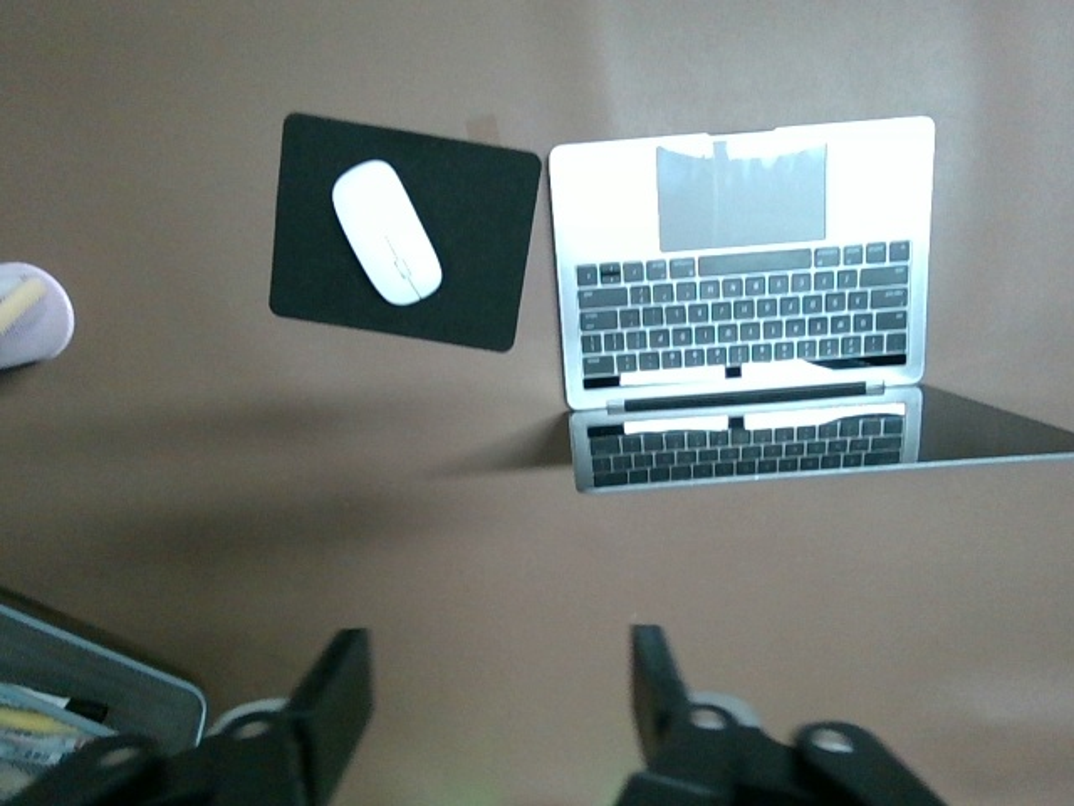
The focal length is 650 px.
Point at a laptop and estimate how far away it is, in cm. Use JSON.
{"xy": [744, 272], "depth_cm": 52.7}
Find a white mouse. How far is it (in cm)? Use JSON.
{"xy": [375, 210], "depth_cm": 50.2}
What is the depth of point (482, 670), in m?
0.61
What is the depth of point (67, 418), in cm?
55.9
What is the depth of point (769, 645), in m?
0.60
